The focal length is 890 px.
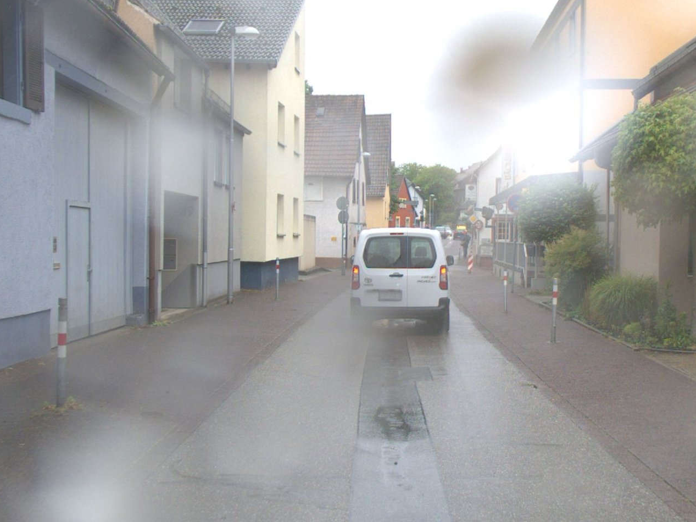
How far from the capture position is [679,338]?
519 inches

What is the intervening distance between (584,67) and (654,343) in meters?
15.1

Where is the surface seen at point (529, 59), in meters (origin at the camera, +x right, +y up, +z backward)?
(8.33, 8.85, -40.21)

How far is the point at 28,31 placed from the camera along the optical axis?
10613mm

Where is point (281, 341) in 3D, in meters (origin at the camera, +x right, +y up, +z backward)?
(-1.04, -1.21, -14.12)

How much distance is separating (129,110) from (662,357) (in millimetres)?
9258

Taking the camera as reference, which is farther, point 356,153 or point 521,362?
point 356,153

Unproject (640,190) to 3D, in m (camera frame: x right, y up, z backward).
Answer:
(4.61, 1.05, -13.67)

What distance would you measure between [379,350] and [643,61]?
15667 millimetres

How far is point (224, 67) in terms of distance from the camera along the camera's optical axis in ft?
87.5

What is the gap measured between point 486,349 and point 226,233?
1114cm

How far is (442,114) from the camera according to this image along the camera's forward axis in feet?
155

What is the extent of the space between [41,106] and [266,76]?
634 inches

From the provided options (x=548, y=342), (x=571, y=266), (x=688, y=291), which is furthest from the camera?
(x=571, y=266)

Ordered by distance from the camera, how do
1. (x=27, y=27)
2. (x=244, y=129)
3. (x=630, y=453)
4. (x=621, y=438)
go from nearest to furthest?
(x=630, y=453) → (x=621, y=438) → (x=27, y=27) → (x=244, y=129)

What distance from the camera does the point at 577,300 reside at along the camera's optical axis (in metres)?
19.1

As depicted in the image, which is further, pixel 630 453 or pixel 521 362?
pixel 521 362

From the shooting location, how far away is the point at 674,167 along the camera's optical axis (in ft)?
42.7

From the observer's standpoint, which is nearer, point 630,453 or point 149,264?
point 630,453

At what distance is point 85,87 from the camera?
12759 mm

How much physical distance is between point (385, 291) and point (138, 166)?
4.91m

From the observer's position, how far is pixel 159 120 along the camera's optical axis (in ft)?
54.6

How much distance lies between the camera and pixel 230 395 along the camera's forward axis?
29.9 ft
